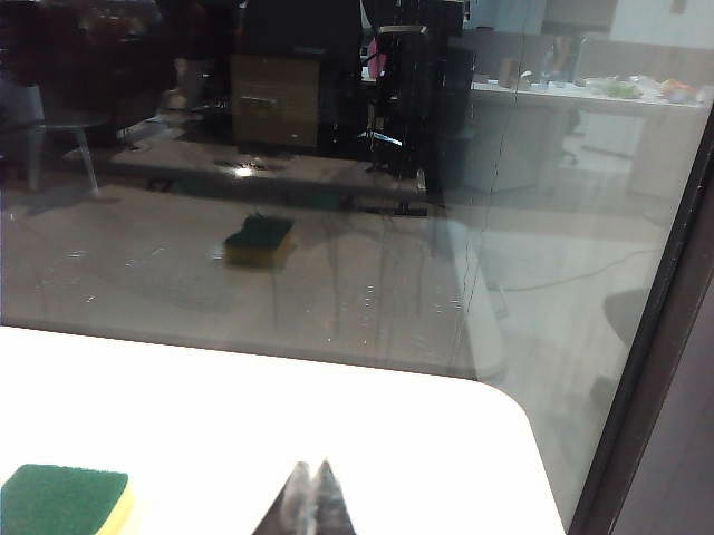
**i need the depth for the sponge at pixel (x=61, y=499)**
Approx. 29.2 cm.

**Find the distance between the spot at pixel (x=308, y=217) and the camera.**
Approx. 43.5 cm.

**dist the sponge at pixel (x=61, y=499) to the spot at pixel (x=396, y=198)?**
Approx. 30.9 cm.

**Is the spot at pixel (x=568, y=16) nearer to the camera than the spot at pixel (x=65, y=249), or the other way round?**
The spot at pixel (x=568, y=16).

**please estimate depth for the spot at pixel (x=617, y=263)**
Approx. 45.5 cm.

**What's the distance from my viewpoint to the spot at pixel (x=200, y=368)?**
Approx. 46.2 cm.

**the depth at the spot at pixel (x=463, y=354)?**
Approx. 49.0 cm.

